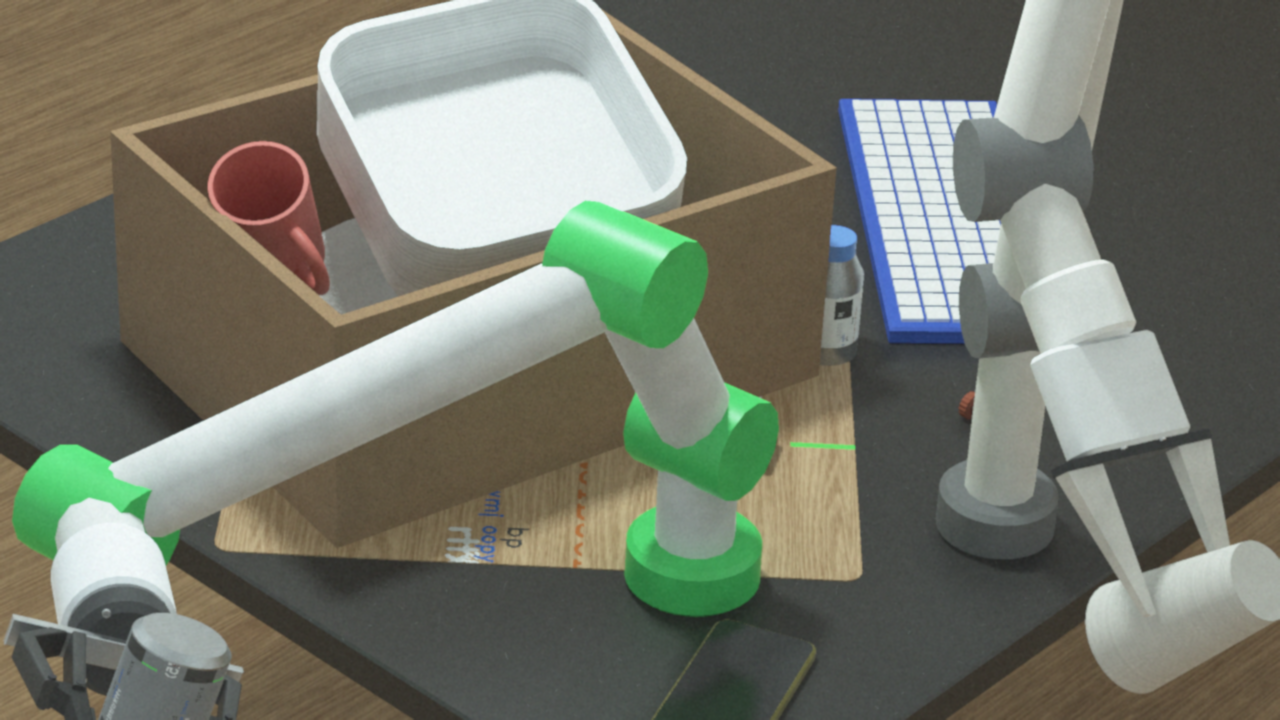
Question: So which is further, the cup at column 1184, row 616 or the mug at column 273, row 206? Answer in JSON.
Answer: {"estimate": "mug"}

Question: Report the point-to-point distance between the cup at column 1184, row 616 and the mug at column 273, row 206. Give it in metres. Answer in JSON.
Answer: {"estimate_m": 0.74}

Question: How far into the scene is the bin at column 487, row 132, counting from the camera, in metres? Answer in JSON.
Answer: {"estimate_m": 2.30}

Question: The spot at column 867, row 98 from the spot at column 442, row 70, distance, in metres? Answer in JSON.
Answer: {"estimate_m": 0.50}

Question: Depth to the spot at column 277, row 337, please. Give it in metres. Answer in JSON.
Answer: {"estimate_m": 2.12}

